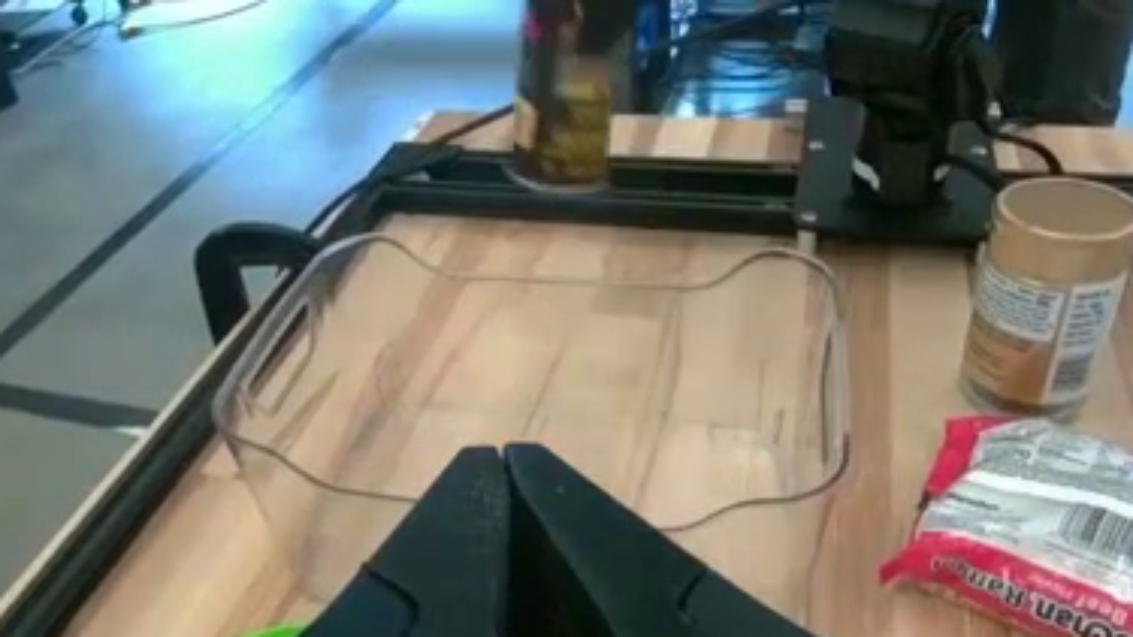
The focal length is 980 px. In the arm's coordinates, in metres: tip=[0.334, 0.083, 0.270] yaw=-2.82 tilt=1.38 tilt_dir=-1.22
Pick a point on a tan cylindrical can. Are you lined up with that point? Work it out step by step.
Tan cylindrical can: at (1058, 258)
Spot straight below the gripper: below the image
Offset right in the image ≈ 0.253 m
Offset up in the image ≈ 0.303 m
Image right, in the arm's axes = (cos(yaw), sin(yaw)) = (cos(-2.82), sin(-2.82)) = (-0.949, -0.316)
Image up, in the arm's axes = (-sin(yaw), cos(yaw)) = (0.316, -0.949)
Move = offset right * image right + offset up * image up = 0.253 * (-0.949, -0.316) + 0.303 * (0.316, -0.949) = (-0.144, -0.367) m
New position = tip + move = (0.334, 0.083) + (-0.144, -0.367) = (0.190, -0.284) m
Length of the move = sqrt((-0.144)^2 + (-0.367)^2) = 0.394 m
Lined up (within 0.02 m)? 0.394 >= 0.02, so no
